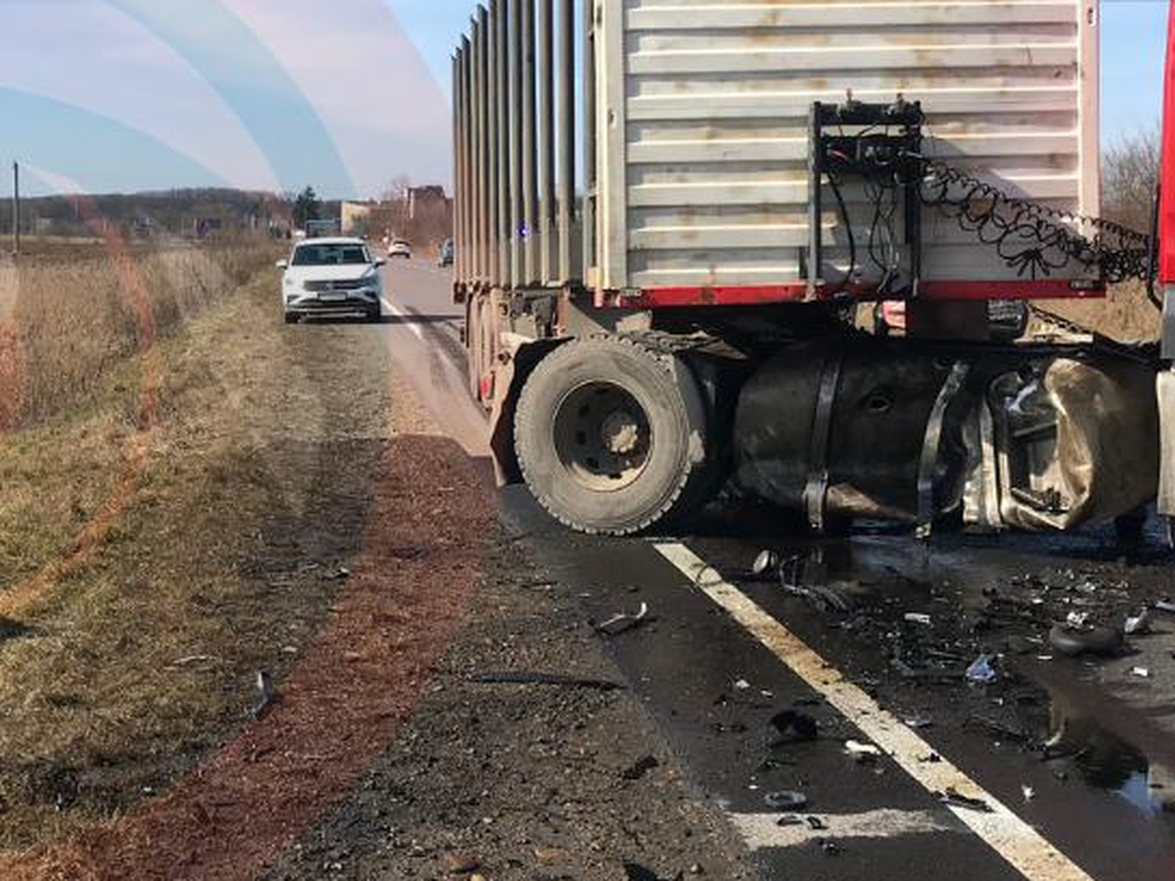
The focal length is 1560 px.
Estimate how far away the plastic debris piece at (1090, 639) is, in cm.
650.0
